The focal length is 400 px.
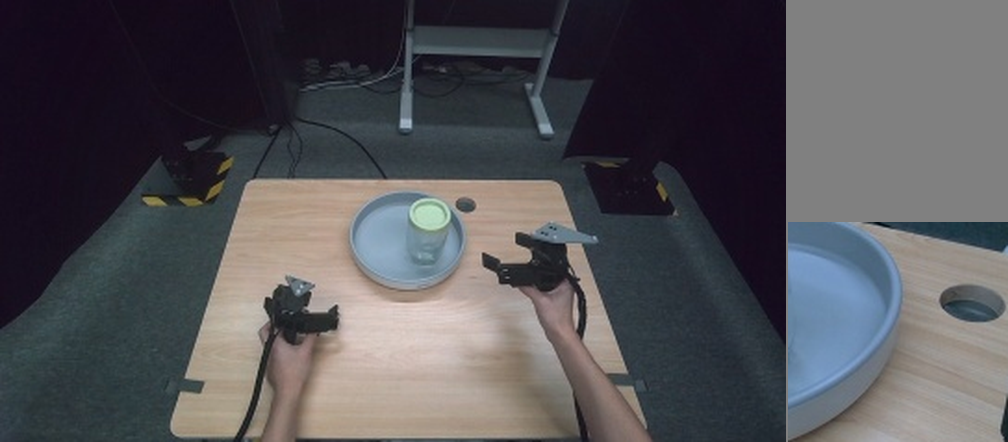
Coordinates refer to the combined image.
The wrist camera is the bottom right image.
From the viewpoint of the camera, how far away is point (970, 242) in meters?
1.577

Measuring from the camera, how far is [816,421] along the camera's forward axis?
22.5 cm

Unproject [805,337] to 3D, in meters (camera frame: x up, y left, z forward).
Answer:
(-0.004, 0.069, 0.291)

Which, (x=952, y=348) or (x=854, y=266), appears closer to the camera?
(x=952, y=348)

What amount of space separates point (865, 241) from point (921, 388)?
0.130 metres

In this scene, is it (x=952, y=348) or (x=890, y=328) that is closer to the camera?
(x=890, y=328)

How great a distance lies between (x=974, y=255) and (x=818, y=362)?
7.94 inches

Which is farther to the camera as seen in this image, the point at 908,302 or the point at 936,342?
the point at 908,302

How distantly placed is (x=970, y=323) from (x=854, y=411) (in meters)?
0.123

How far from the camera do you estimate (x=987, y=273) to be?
381 mm

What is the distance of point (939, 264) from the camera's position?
39.0 cm

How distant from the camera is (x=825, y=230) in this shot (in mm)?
357

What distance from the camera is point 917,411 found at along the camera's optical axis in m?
0.265

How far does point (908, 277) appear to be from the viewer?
37.2 cm

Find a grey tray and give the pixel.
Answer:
[859,344]

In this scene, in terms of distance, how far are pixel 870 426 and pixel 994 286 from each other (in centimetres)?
17.8

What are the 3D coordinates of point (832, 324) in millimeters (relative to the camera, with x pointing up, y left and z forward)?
(6, 50, 302)

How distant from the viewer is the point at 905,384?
0.921ft
